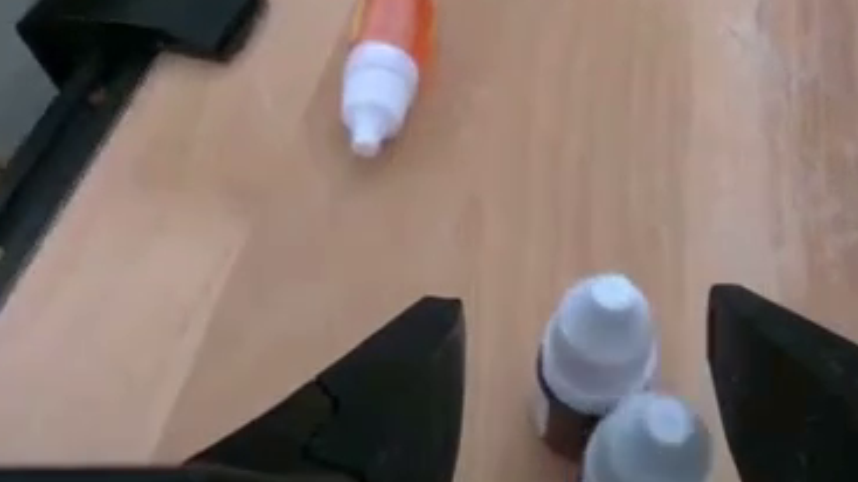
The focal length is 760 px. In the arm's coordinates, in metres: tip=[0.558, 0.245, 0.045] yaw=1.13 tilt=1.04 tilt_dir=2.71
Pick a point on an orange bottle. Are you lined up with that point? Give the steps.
Orange bottle: pixel (386, 64)
Where the gripper would land if lowered vertically: (588, 312)
Gap right in the image ≈ -0.040 m
Gap up in the image ≈ 0.076 m
Image right, in the arm's axes = (cos(yaw), sin(yaw)) = (cos(1.13), sin(1.13)) = (0.427, 0.904)
Image up, in the arm's axes = (-sin(yaw), cos(yaw)) = (-0.904, 0.427)
Move = gap right × image right + gap up × image up = -0.040 × (0.427, 0.904) + 0.076 × (-0.904, 0.427) = (-0.086, -0.004) m
Goal = tip + move = (0.558, 0.245) + (-0.086, -0.004) = (0.472, 0.241) m
Distance to move = √((-0.086)² + (-0.004)²) = 0.086 m
Lined up (within 0.02 m)? 0.086 ≥ 0.02, so no
